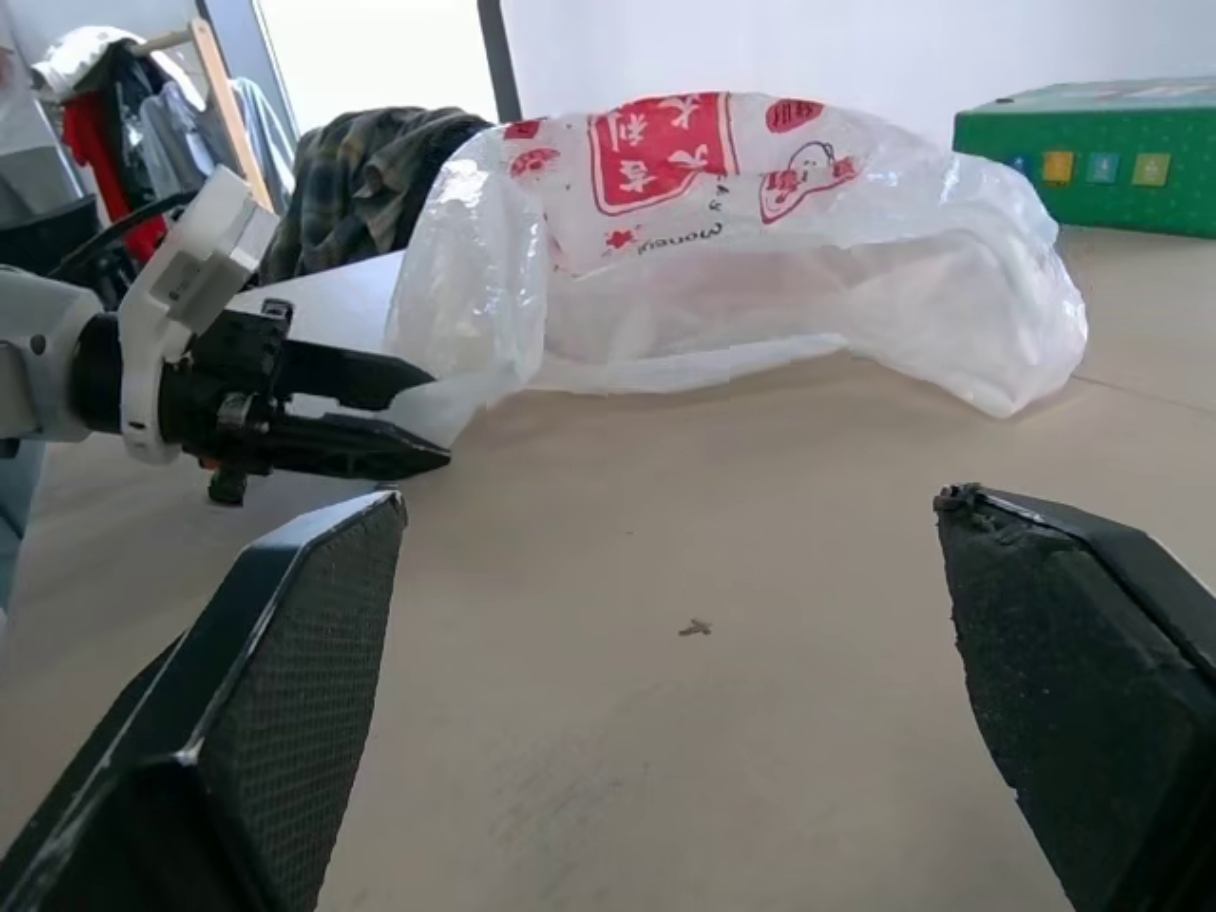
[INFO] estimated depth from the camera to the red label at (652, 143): 38.6 centimeters
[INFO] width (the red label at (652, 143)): 7.3 centimeters
